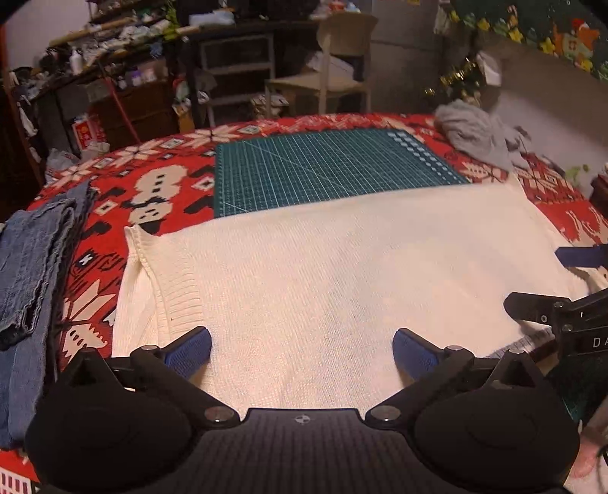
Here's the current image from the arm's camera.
the green cutting mat at (323, 167) further than 77cm from cam
Answer in JSON.
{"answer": false}
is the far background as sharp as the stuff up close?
no, it's a bit blurry
What is the distance between the camera and the spot at pixel (93, 128) in cm? Answer in JSON.
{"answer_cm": 126.2}
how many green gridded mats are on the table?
just one
Please report the distance between the lens and the cream knitted sweater at (334, 266). (in cm) Answer in JSON.
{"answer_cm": 18.8}
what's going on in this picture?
a gripper is over a table with a red patterned cloth, where a cream knit garment lies by a green cutting mat and some folded denim, with a cluttered room behind.
